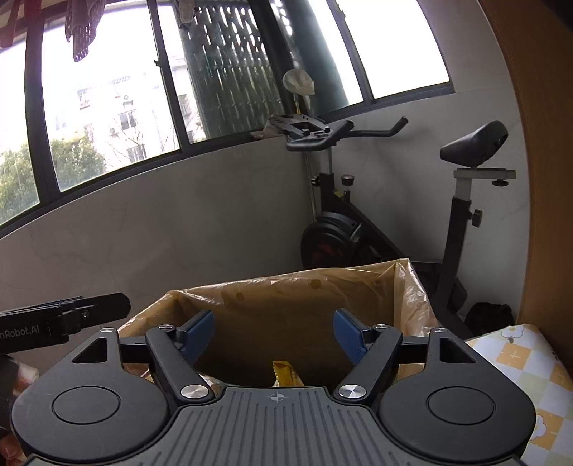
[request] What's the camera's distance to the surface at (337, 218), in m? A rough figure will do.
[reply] 1.15 m
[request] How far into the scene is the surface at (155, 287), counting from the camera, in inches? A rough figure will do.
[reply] 45 in
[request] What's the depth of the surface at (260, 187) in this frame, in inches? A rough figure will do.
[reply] 54 in
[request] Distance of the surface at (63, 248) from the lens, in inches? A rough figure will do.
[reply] 35 in
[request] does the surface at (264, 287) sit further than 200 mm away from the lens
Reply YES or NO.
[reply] YES
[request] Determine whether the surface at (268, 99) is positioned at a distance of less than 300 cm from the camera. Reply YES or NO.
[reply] YES
